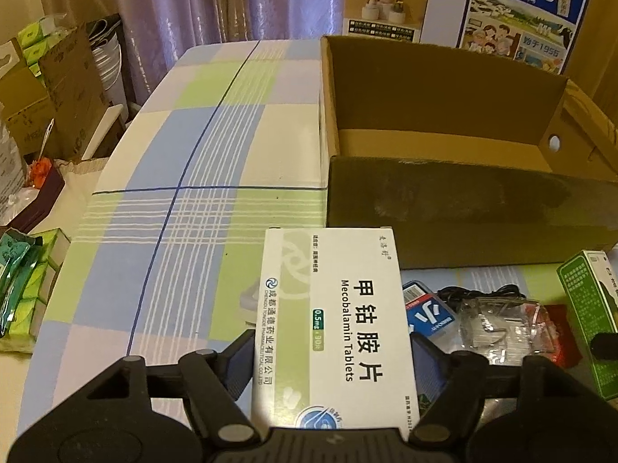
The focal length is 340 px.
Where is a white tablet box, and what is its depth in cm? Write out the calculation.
Position in the image: (337, 325)
Endpoints: (256, 327), (408, 334)
Span in the image = √((408 - 256)² + (334 - 327)²) = 152 px
Actual span ≈ 5.9 cm
Distance from the camera = focal length · actual span / span in the image = 340 · 5.9 / 152 = 13.2 cm
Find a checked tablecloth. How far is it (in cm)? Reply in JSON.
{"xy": [197, 150], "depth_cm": 33.9}
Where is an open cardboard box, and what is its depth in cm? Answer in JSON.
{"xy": [476, 213], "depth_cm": 21.3}
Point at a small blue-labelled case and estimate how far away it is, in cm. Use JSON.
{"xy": [424, 312], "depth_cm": 22.0}
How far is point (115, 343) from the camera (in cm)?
21.5
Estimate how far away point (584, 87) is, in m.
0.630
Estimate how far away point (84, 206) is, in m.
0.585
